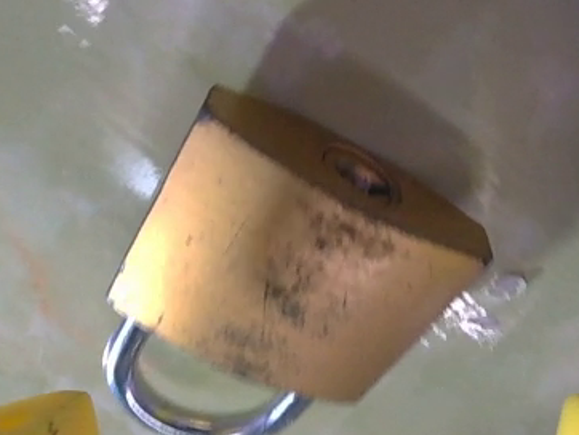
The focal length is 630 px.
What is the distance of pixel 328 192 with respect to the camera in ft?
0.27

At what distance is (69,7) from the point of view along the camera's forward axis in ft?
0.29

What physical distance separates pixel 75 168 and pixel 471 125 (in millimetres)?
63

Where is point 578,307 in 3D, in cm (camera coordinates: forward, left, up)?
(11.3, -5.3, -1.7)

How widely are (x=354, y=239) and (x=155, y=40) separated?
0.130 ft

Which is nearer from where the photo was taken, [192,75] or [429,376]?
[192,75]

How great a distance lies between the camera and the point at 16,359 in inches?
5.24

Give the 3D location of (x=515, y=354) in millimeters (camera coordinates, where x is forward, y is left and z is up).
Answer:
(122, -44, -27)

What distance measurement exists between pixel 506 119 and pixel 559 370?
0.06 meters

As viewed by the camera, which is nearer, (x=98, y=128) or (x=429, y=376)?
(x=98, y=128)

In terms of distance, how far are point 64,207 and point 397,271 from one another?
5.8 cm

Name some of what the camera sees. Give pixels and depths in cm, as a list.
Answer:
- steel shackle (197, 405): 13.7 cm
- brass padlock (295, 261): 8.9 cm

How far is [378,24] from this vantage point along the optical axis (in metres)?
0.09

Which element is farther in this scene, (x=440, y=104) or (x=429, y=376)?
(x=429, y=376)

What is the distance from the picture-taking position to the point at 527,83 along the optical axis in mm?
89

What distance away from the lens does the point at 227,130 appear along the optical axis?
0.08 meters

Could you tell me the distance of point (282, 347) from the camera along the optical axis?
99 mm

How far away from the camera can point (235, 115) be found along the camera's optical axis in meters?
0.09
